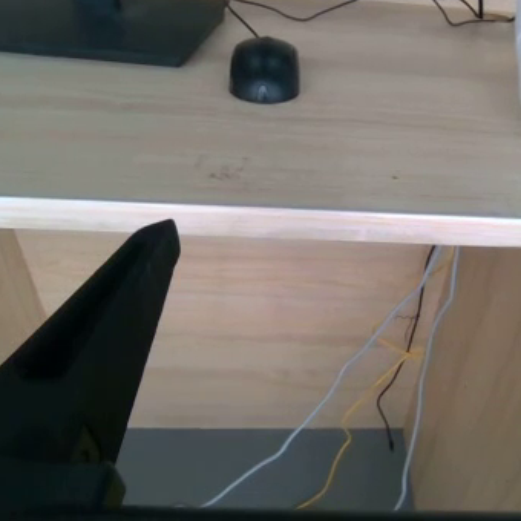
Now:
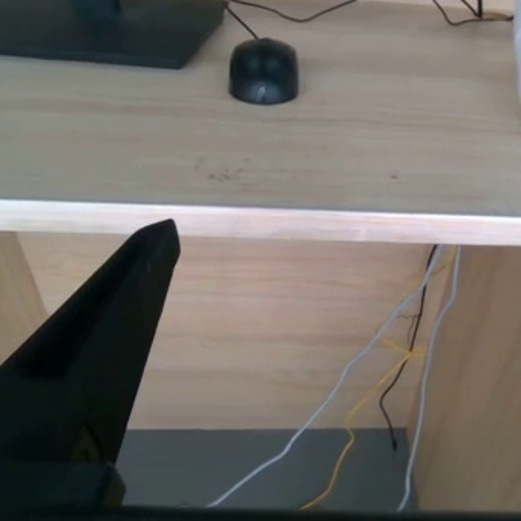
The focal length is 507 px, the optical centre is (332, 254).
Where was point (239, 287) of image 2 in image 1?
[237, 286]
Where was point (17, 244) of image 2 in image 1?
[15, 241]
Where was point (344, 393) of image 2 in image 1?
[341, 392]
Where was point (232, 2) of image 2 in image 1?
[232, 0]
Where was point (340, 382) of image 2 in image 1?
[338, 382]
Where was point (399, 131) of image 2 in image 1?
[399, 131]
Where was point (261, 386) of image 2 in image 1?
[258, 386]
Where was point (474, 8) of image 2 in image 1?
[475, 9]
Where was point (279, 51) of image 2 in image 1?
[280, 50]
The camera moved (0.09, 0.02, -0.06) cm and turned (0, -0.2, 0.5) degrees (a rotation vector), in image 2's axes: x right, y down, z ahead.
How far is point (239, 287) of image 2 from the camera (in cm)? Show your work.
Same point in image 1: (237, 286)
Lens distortion: small
Corrected for the turn = (237, 286) rotated by (0, 0.2, -0.5) degrees = (239, 287)
Disparity in x = 239 - 239 = 0 px, too small to triangulate
Estimated depth: about 87.9 cm
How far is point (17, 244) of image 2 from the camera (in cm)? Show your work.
Same point in image 1: (15, 241)
Lens distortion: small
Corrected for the turn = (15, 241) rotated by (0, 0.2, -0.5) degrees = (17, 244)
Disparity in x = 17 - 17 = 0 px, too small to triangulate
Estimated depth: about 79.2 cm
